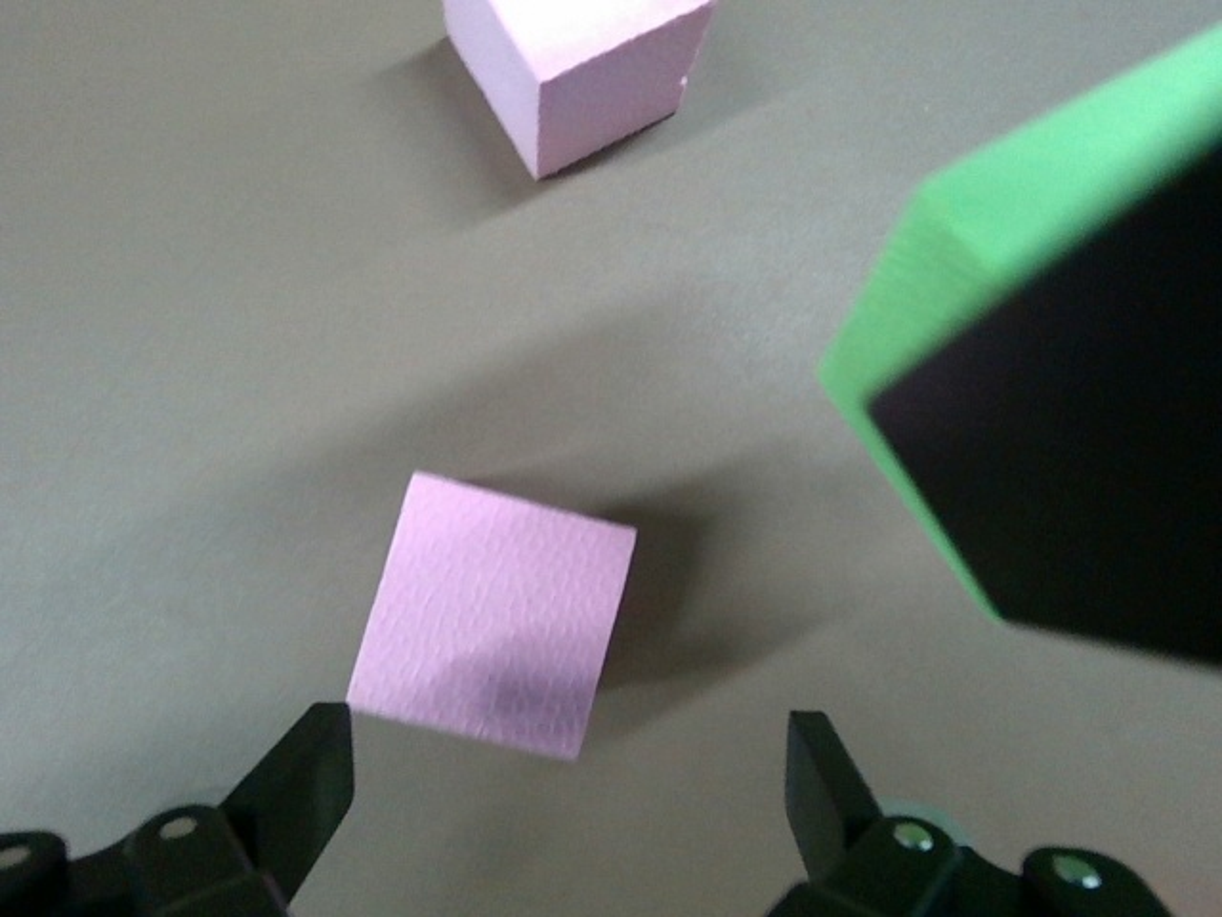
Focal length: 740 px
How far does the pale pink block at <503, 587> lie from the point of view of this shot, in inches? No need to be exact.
7 in
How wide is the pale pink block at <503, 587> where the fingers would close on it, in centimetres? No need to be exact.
6 cm
